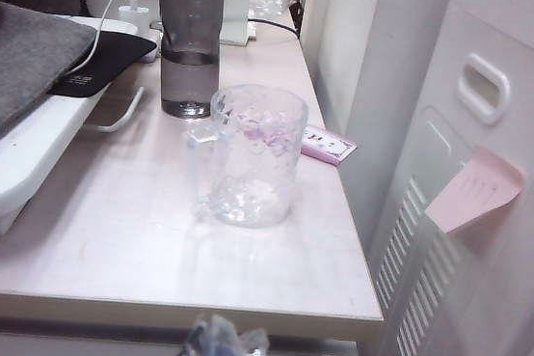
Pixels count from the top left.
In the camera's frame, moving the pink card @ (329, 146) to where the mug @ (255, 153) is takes 3.3 in left, 0.5 in down and 5.5 in back.
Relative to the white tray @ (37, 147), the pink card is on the right in the image.
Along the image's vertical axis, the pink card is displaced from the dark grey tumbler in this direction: down.
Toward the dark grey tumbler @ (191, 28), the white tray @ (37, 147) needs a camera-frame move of 4.0 in right, 5.5 in up and 5.8 in forward.
